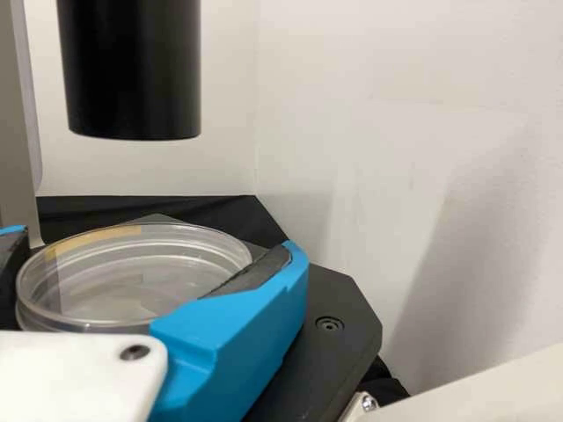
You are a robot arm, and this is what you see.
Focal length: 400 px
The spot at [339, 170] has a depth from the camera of 488 millimetres.
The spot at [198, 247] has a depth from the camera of 197 millimetres.
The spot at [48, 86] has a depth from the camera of 739 millimetres.
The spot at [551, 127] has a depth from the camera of 222 millimetres.
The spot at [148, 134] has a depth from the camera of 124 millimetres.
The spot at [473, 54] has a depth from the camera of 274 millimetres.
